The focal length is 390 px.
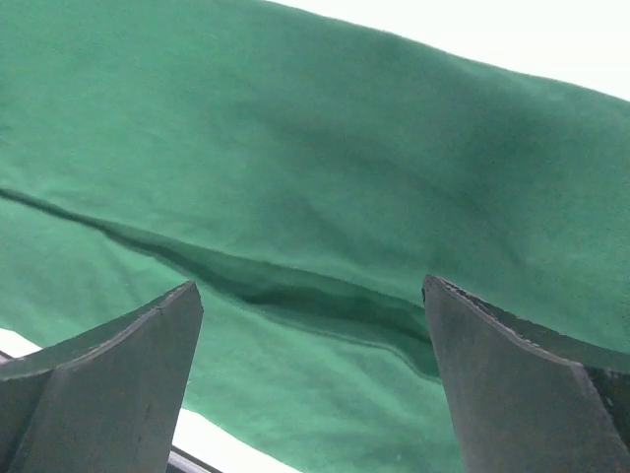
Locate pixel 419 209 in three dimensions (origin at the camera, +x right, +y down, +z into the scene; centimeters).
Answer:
(5.3, -1.6, 19.8)

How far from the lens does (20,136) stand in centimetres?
23.7

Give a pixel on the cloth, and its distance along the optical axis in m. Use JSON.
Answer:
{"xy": [295, 148], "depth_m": 0.201}

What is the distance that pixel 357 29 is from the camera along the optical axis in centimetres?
18.0

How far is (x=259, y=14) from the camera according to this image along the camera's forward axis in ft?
0.618

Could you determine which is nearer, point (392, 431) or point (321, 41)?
point (321, 41)

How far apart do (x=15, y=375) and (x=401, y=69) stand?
182mm

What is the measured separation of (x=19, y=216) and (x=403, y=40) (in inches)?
10.30

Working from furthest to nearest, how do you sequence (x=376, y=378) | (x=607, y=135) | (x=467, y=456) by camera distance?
1. (x=376, y=378)
2. (x=607, y=135)
3. (x=467, y=456)

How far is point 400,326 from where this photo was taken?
0.713 feet

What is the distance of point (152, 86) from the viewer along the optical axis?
0.680 feet

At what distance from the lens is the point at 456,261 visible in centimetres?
20.1

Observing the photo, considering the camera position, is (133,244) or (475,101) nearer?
(475,101)

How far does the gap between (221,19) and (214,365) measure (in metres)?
0.202

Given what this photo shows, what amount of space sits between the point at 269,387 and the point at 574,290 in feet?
0.602

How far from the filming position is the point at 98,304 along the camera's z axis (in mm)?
256

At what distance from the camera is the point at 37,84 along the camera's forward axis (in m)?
0.224

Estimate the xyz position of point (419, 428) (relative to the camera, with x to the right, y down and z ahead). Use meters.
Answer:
(0.063, 0.115, 0.233)
